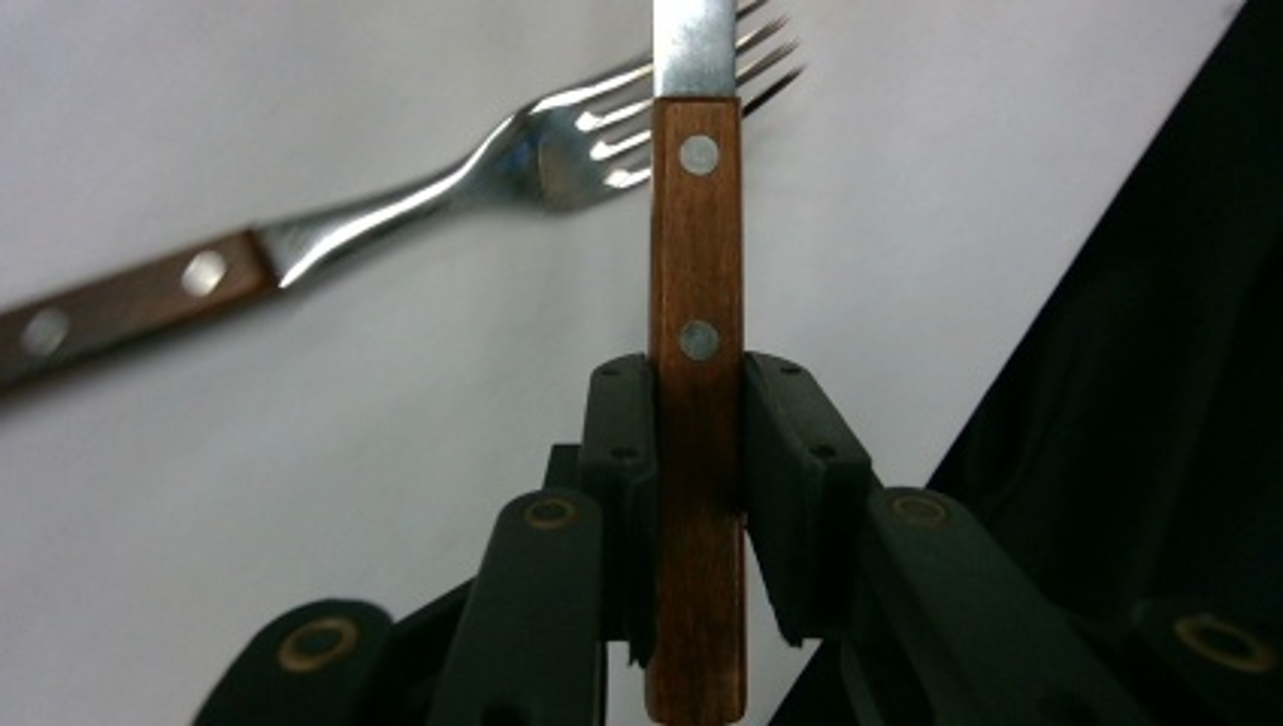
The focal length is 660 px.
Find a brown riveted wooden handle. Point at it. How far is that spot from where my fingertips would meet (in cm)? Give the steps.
Where the fingertips would meet: at (697, 407), depth ~ 11.4 cm
Brown riveted wooden handle: at (134, 304), depth ~ 11.6 cm
Forward = object depth - fingertip depth = 11.6 - 11.4 = 0.2 cm
Right of the fingertips ~ -10.0 cm
Down from the fingertips ~ -1.8 cm
Distance = sqrt(forward**2 + right**2 + down**2) = sqrt(0.2**2 + (-10.0)**2 + (-1.8)**2) = 10.2 cm
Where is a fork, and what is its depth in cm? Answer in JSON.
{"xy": [558, 158], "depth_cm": 13.3}
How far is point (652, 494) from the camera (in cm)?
6.9
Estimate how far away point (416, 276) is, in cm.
13.1
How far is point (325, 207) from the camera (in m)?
0.129
